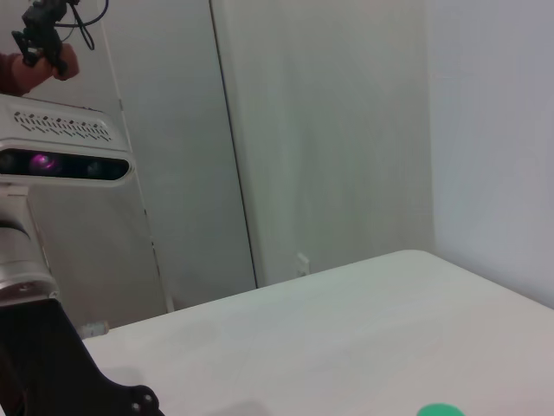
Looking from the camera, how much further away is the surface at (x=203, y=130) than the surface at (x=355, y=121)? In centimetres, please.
64.0 centimeters.

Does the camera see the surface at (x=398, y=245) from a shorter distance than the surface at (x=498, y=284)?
Nope.

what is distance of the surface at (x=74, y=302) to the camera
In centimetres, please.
176.9 centimeters.

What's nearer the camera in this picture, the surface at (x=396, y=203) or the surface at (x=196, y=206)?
The surface at (x=396, y=203).

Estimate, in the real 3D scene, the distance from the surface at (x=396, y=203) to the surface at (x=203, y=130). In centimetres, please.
89.3 centimeters.

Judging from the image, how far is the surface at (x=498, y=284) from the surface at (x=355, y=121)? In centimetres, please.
56.2 centimeters.

